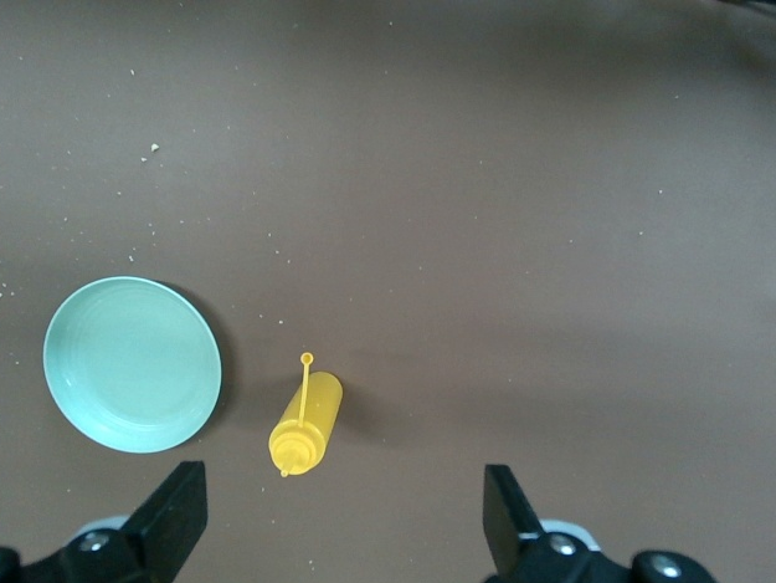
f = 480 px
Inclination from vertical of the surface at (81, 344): 76 degrees
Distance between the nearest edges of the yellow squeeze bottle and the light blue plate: 3.5 inches
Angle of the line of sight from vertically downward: 8 degrees
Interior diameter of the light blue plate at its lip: 7.3 inches
